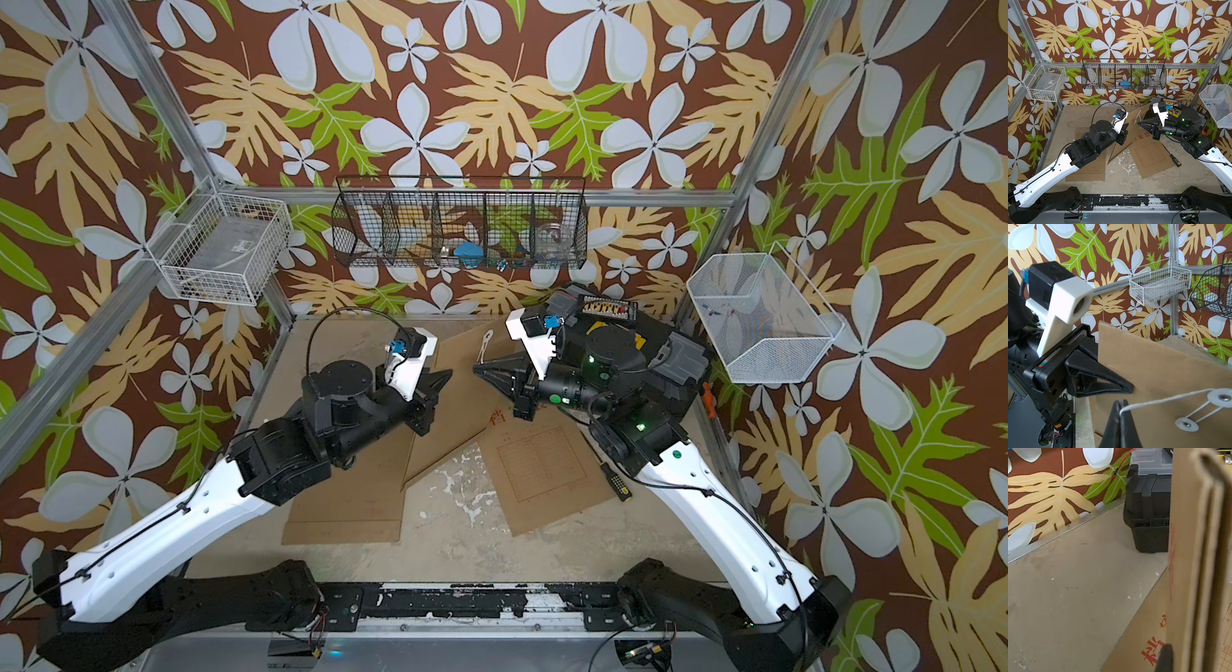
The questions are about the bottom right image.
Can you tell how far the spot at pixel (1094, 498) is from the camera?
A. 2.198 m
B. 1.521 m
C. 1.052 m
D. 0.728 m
D.

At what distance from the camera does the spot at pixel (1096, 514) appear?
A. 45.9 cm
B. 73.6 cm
B.

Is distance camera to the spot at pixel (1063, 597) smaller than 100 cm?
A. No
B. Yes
B.

